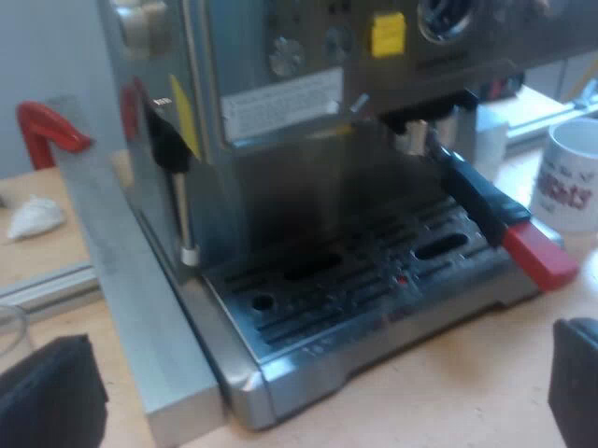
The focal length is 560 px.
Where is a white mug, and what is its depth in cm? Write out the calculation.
Pixel: (572, 177)
Opposite edges: (563, 123), (563, 231)
Span in pixels = 231 - 123 = 108 px
Real span ≈ 11.3 cm
Depth = focal length * real span / span in pixels = 560 * 11.3 / 108 = 58.6 cm
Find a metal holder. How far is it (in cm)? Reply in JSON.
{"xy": [476, 196], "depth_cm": 40.1}
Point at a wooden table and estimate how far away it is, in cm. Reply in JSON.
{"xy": [420, 392], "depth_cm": 44.9}
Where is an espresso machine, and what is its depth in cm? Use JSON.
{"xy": [280, 111], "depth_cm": 29.7}
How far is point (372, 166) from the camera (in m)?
0.516
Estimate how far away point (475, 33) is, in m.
0.337
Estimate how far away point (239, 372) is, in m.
0.403
